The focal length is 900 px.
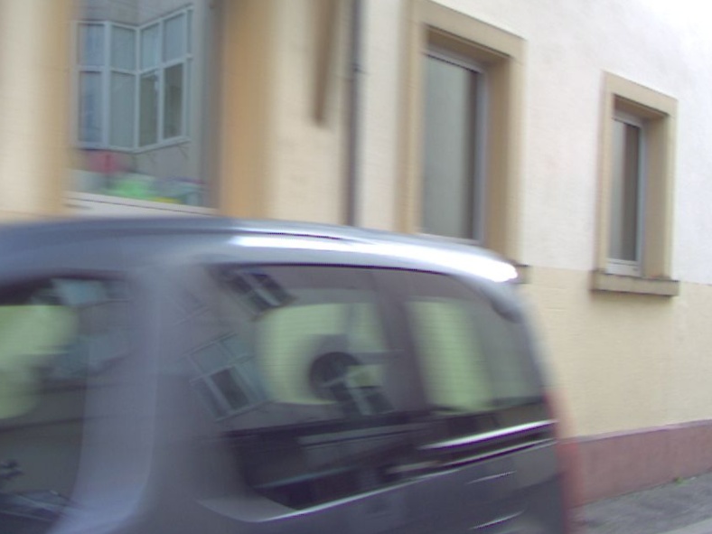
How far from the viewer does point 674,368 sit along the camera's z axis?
355 inches

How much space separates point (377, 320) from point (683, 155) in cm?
754

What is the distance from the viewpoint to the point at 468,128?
7.10 m

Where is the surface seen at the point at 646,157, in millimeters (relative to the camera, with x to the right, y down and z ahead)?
(2564, -948, 8954)

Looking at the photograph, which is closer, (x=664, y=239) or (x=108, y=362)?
(x=108, y=362)

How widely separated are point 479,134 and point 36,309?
18.7 feet

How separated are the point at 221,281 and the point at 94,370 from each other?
62.7 inches

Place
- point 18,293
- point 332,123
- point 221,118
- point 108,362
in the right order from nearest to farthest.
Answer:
1. point 18,293
2. point 108,362
3. point 221,118
4. point 332,123

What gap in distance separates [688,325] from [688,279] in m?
0.43

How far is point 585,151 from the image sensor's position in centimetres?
774

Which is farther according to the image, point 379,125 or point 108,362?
point 379,125

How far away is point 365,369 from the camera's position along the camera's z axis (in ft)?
8.64

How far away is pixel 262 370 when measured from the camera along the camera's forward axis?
105 inches

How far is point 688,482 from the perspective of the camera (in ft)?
28.7

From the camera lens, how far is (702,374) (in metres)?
9.49

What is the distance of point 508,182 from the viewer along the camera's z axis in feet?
22.6

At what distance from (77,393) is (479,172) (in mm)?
4434

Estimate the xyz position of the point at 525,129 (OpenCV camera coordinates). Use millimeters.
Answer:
(1178, -958, 6990)

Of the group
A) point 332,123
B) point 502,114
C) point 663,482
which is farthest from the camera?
point 663,482

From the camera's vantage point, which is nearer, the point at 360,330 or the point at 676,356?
the point at 360,330

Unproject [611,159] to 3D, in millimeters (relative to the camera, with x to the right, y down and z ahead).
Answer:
(2027, -837, 8011)

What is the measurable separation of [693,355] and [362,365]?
7427 millimetres

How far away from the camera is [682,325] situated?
9.09 metres
